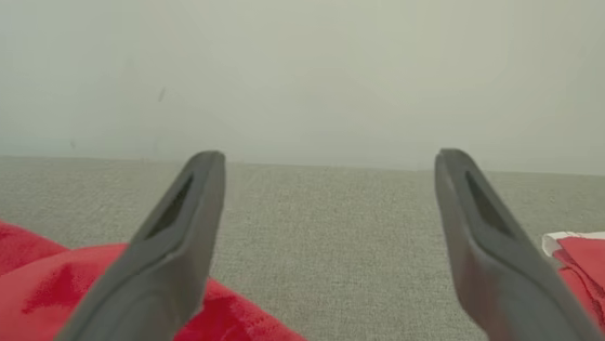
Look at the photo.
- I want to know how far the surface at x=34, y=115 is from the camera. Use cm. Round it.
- 64 cm.
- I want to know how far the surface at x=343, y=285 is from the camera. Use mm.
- 318 mm.
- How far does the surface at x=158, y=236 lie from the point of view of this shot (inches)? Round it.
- 4 in.
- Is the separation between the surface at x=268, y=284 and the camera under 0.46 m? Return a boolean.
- True
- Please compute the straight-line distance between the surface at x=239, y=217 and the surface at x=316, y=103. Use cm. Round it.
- 25 cm.
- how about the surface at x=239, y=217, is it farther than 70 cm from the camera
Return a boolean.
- False
